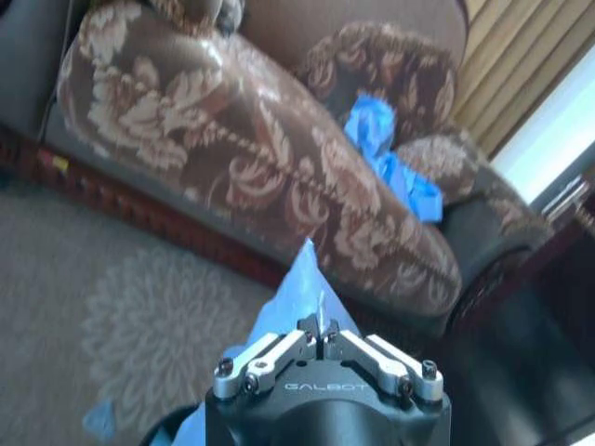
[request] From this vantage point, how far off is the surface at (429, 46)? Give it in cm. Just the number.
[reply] 142.5
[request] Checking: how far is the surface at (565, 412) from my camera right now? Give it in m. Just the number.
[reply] 0.517
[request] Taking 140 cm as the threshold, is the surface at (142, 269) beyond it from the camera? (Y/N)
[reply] N.
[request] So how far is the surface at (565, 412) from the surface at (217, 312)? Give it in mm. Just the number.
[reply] 838
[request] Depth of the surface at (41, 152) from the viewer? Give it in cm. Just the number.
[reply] 67.5
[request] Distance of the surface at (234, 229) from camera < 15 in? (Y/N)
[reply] N.
